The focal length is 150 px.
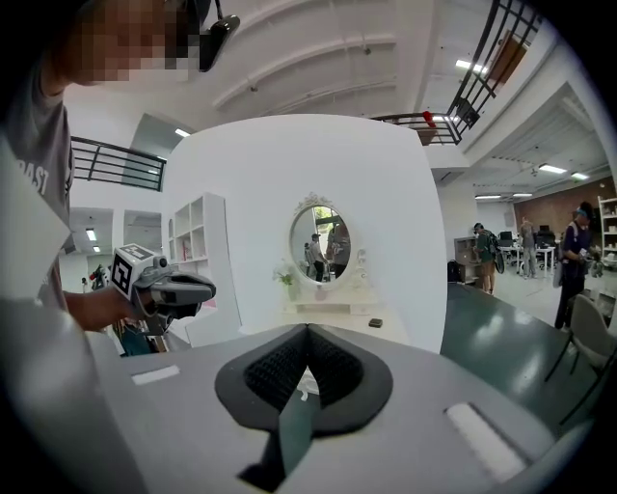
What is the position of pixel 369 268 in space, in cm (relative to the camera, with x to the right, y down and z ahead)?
(43.0, 13.7, 98.9)

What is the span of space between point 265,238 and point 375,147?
1.184m

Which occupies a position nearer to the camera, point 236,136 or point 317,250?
point 317,250

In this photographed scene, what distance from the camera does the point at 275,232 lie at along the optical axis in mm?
1224

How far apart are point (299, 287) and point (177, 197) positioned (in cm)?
232.8

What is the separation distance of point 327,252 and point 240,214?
935 millimetres

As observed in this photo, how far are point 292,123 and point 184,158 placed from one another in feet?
6.572

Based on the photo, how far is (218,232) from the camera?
1374 millimetres

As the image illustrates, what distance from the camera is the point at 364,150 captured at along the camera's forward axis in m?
0.967

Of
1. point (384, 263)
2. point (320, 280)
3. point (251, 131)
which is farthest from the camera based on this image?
point (251, 131)

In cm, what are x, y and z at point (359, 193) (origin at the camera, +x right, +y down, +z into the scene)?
(36.4, -40.8, 99.4)

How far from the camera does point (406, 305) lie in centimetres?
91.3

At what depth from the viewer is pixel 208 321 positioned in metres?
1.120

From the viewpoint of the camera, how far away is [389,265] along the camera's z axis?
3.114 ft

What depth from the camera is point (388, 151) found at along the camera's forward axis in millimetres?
915

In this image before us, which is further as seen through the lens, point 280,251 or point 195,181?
point 195,181

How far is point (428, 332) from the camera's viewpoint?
0.856 m

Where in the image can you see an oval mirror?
[319, 243]
